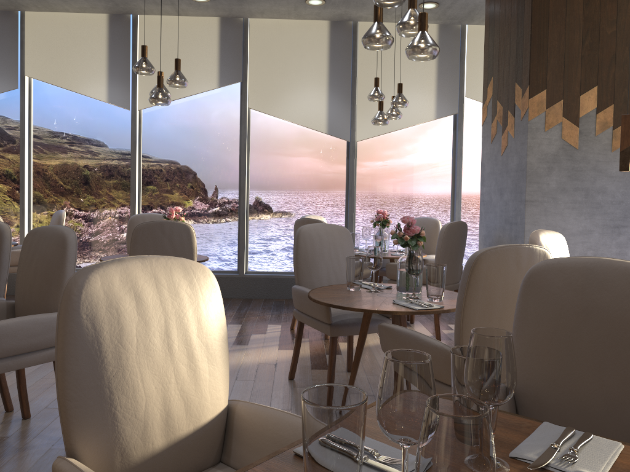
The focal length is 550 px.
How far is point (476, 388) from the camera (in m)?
1.05
